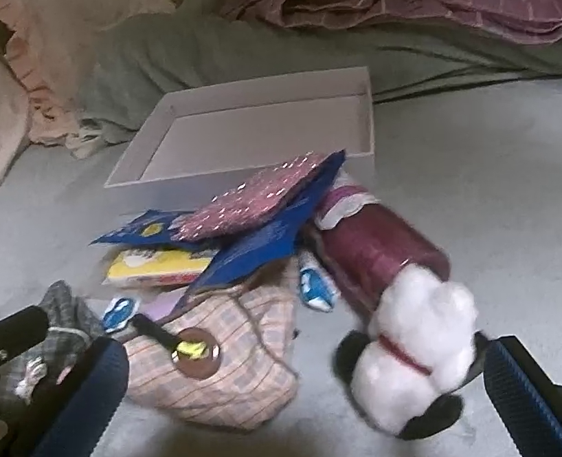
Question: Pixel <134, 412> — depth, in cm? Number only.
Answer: 22.9

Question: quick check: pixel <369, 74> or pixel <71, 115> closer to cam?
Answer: pixel <369, 74>

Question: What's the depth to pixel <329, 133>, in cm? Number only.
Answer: 44.1

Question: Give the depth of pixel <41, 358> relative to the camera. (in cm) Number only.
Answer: 22.4

